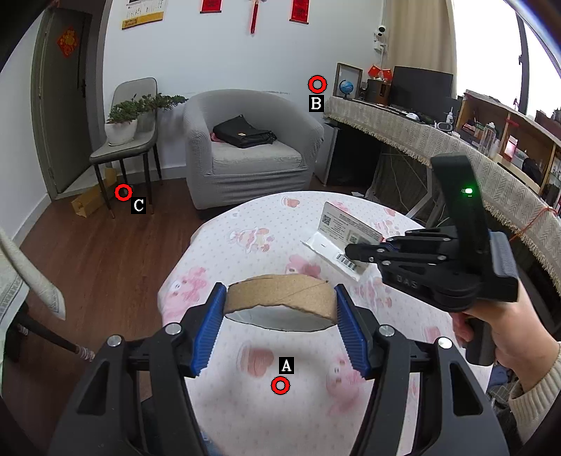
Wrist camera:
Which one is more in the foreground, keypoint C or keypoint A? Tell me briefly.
Keypoint A is nearer.
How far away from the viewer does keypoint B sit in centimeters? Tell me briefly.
Roughly 136.2 cm.
